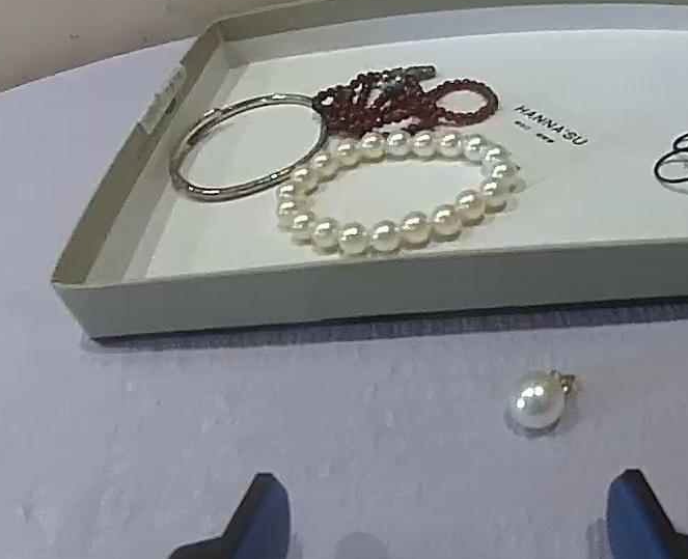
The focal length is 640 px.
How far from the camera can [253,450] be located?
0.160 meters

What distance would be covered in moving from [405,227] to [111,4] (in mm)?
331

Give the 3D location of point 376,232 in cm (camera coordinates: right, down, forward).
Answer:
(1.0, -1.4, 19.6)

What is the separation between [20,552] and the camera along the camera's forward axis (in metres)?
0.153

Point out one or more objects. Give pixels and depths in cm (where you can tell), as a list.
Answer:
- grey tray [526,297]: 16.3 cm
- pearl bracelet [395,203]
- silver bangle [235,162]

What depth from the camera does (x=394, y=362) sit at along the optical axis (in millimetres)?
170

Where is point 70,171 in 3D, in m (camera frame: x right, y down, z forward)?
(-0.137, -0.054, 0.293)

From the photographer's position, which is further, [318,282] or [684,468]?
[318,282]

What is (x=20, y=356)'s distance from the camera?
0.208m

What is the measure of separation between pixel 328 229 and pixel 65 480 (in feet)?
0.365

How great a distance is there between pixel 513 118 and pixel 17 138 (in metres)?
0.287

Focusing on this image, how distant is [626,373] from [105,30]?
0.416 meters

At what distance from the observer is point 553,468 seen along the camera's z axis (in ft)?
0.451

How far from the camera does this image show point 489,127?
23.7 centimetres

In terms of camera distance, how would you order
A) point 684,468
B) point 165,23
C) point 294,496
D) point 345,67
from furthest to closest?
point 165,23, point 345,67, point 294,496, point 684,468

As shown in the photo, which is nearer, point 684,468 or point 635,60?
point 684,468

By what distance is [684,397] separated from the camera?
0.141 meters

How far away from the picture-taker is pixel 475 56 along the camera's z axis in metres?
0.281
